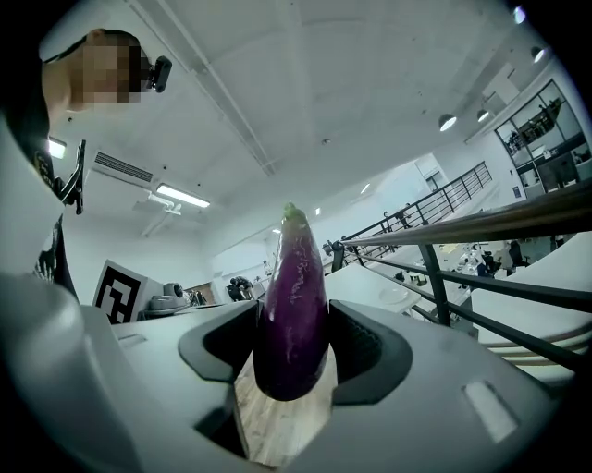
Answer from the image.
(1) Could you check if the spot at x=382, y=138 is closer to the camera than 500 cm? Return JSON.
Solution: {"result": true}
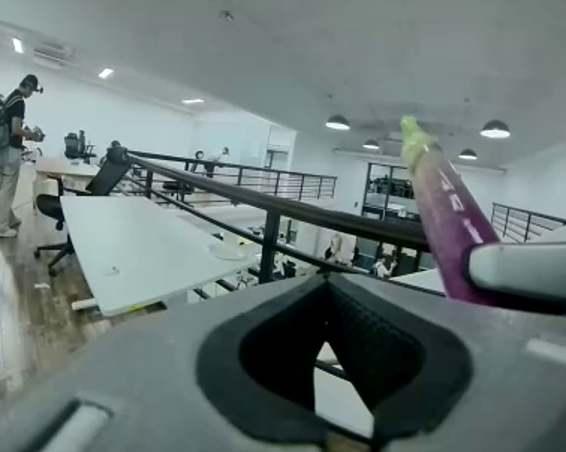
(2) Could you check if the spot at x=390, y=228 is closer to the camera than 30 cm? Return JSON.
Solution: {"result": false}
